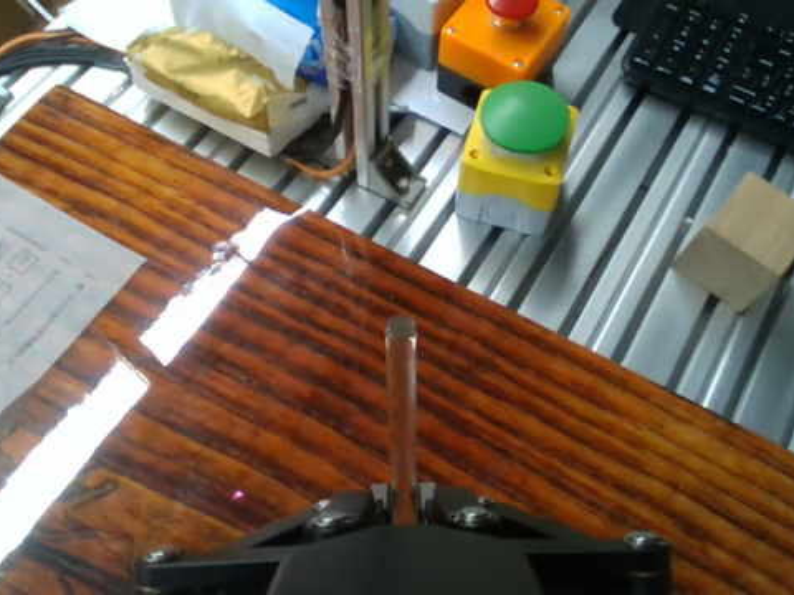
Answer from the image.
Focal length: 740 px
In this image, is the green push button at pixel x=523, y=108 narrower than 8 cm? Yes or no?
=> yes
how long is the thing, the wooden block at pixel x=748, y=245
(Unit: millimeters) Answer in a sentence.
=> The true length of the wooden block at pixel x=748, y=245, not its pixel size, is 81 mm.
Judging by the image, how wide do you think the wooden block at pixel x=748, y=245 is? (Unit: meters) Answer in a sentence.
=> The width of the wooden block at pixel x=748, y=245 is 0.056 m.
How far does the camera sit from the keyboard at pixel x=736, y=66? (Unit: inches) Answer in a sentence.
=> The distance between the lens and the keyboard at pixel x=736, y=66 is 24.2 in.
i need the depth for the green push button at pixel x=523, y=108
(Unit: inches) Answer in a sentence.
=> Seen from the camera, the green push button at pixel x=523, y=108 lies at a depth of 19.6 in.
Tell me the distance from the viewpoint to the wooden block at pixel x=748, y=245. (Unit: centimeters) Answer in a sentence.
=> The z-distance from the camera to the wooden block at pixel x=748, y=245 is 49.2 cm.
